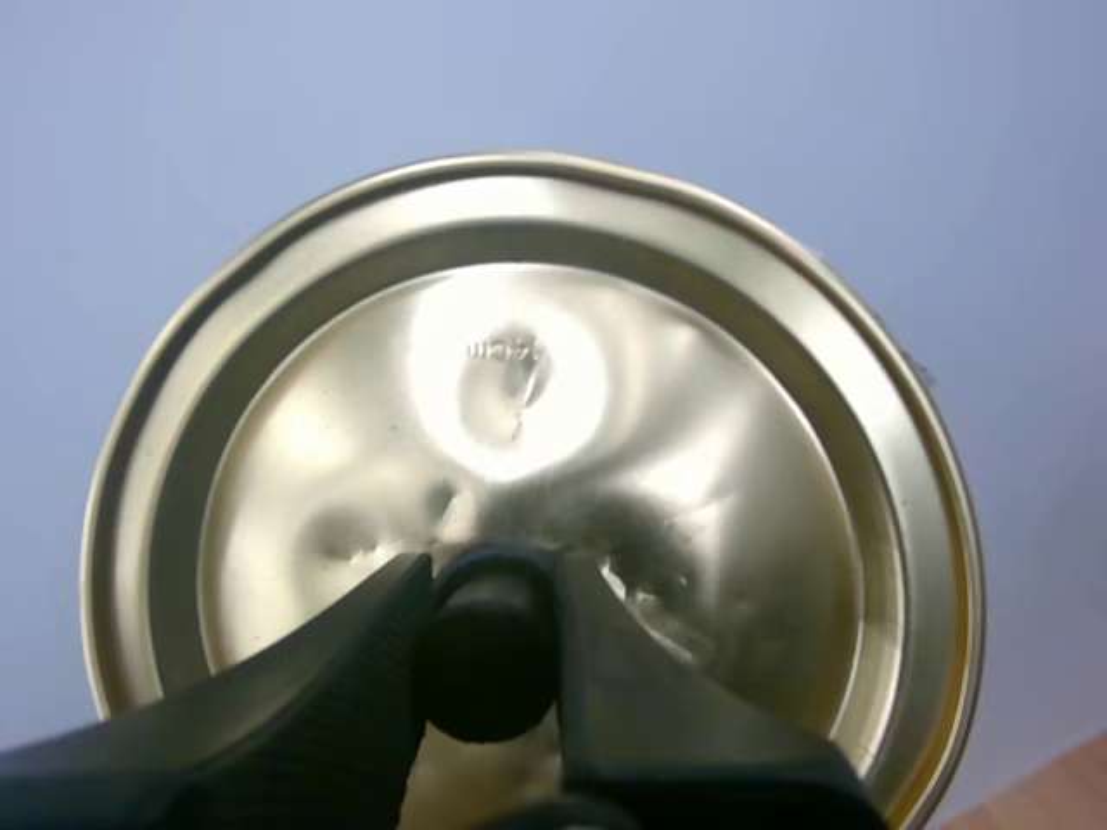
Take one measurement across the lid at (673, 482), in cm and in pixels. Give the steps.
Physical size ≈ 18.4 cm
Edge pixels: (124, 405), (972, 524)
Apparent size = √((972 - 124)² + (524 - 405)²) = 856 px
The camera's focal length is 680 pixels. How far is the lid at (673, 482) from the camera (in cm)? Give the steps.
Distance = focal length · physical size / apparent size = 680 · 18.4 / 856 = 14.6 cm
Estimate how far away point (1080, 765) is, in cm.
49.8
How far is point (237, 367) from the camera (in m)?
0.15
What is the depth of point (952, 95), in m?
0.34
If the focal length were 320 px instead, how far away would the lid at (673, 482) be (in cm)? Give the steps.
Distance = focal length · physical size / apparent size = 320 · 18.4 / 856 = 6.9 cm
